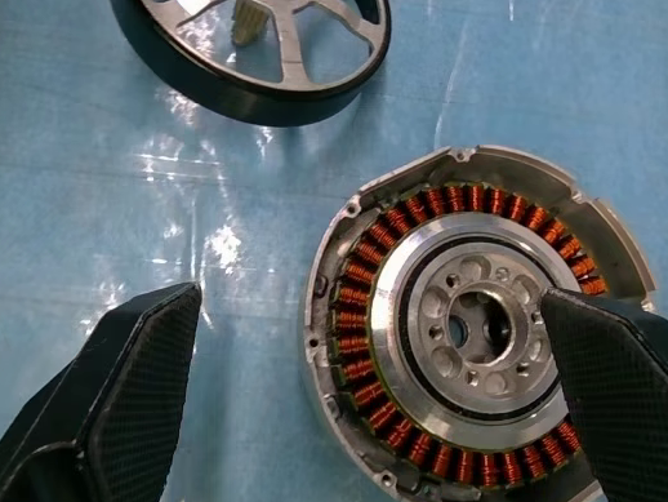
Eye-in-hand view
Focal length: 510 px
Query: How distant is the housing @ (473, 327) from the point at (636, 124)?
A. 13 cm
B. 6 cm
C. 25 cm
Result: A.
Query: is the housing @ (473, 327) further away than 7 cm from cam
A. Yes
B. No
Result: A.
Query: How far off is the point at (446, 226) from whoever took this picture?
A. 26 cm
B. 4 cm
C. 14 cm
D. 8 cm
Result: C.
